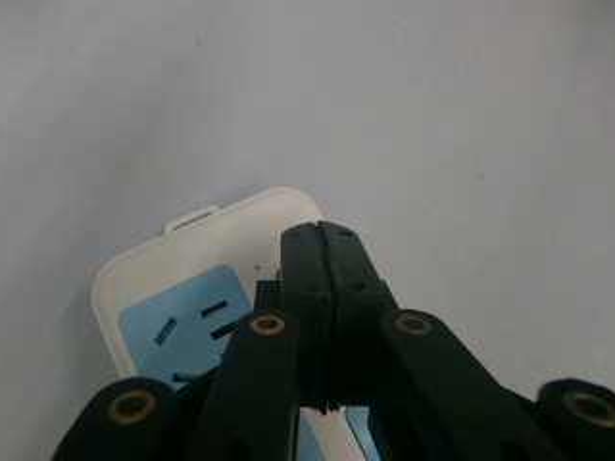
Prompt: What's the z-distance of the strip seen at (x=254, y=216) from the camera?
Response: 12.5 cm

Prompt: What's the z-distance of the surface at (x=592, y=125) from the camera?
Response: 19.1 cm

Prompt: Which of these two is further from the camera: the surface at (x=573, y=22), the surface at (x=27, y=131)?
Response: the surface at (x=573, y=22)

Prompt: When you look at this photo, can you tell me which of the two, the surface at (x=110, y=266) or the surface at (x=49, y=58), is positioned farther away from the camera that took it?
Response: the surface at (x=49, y=58)

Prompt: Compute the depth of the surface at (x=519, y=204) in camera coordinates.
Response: 17.6 cm

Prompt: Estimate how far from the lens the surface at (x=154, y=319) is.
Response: 11.3 cm

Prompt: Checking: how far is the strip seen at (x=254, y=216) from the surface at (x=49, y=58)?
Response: 10.8 cm

